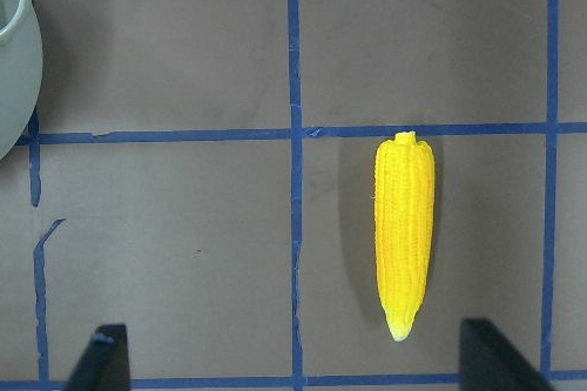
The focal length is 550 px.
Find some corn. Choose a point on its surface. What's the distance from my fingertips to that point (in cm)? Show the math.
Where the fingertips would meet: at (290, 334), depth ≈ 16.0 cm
Corn: at (405, 164), depth ≈ 46.1 cm
Forward = object depth - fingertip depth = 46.1 - 16.0 = 30.1 cm
Right of the fingertips ≈ 12.0 cm
Down from the fingertips ≈ -3.5 cm
Distance = sqrt(forward^2 + right^2 + down^2) = sqrt(30.1^2 + 12.0^2 + (-3.5)^2) = 32.6 cm
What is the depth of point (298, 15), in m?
0.49
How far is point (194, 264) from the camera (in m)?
0.51
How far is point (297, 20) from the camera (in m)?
0.49
